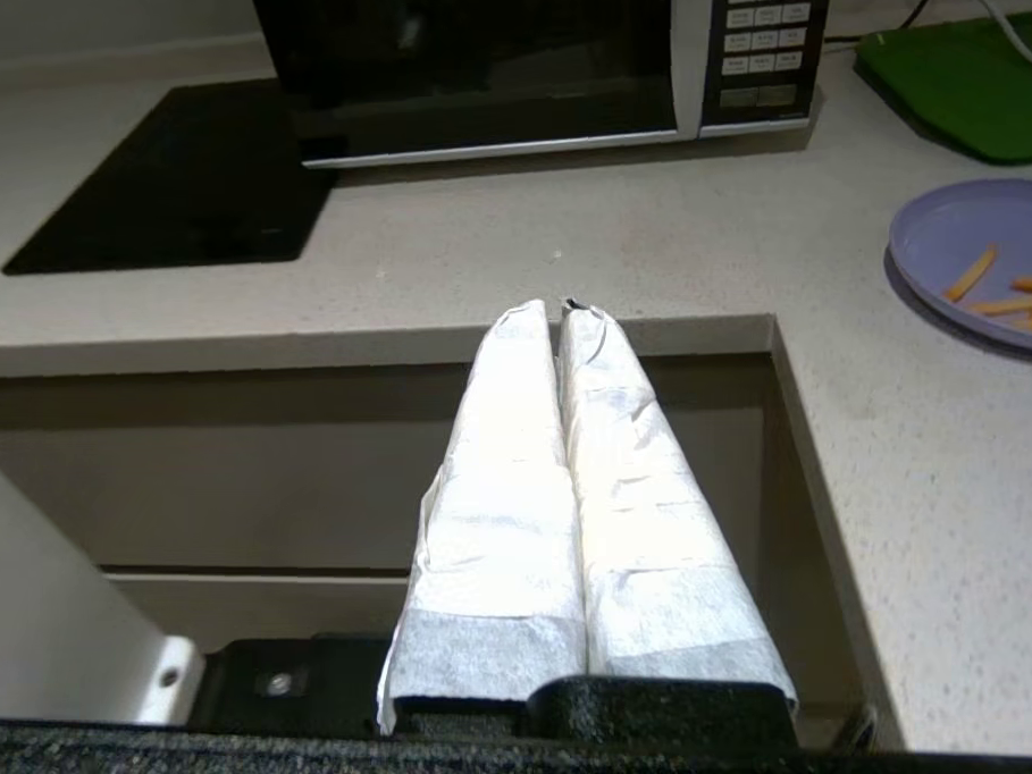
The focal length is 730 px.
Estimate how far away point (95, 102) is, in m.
1.008
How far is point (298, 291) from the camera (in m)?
0.614
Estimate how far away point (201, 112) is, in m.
0.915
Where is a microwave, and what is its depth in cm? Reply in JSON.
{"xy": [456, 57], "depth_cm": 63.7}
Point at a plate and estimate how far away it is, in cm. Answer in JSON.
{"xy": [1026, 216], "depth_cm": 54.7}
